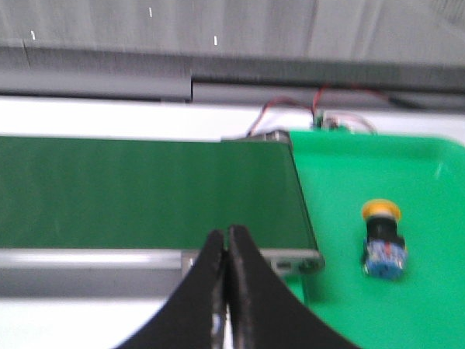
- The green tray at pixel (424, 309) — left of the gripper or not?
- no
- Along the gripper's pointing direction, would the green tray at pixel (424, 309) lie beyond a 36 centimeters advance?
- no
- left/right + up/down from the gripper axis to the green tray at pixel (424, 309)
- 17.3 centimeters to the right; 17.9 centimeters down
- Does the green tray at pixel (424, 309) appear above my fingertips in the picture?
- no
